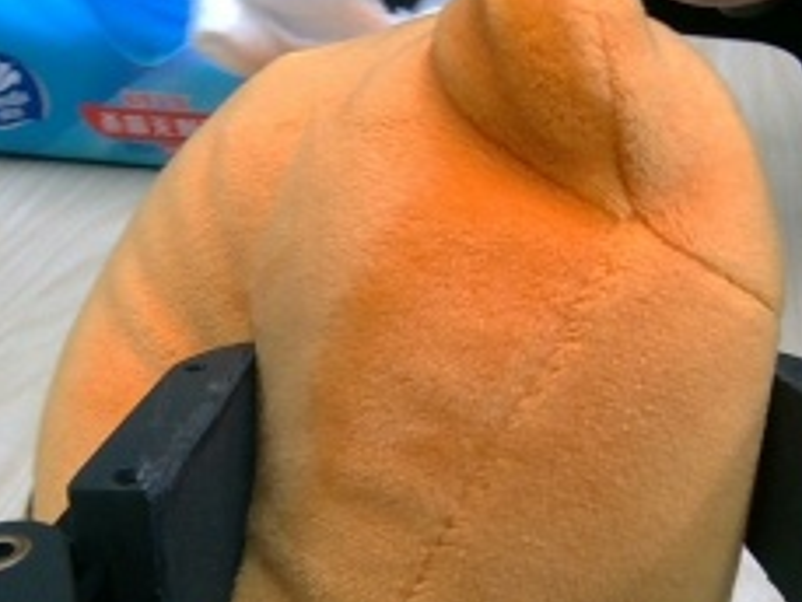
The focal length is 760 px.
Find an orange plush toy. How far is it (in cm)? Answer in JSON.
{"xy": [460, 215], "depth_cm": 7.2}
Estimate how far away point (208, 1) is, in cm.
13.4
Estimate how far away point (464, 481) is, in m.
0.071
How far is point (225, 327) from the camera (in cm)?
9.0
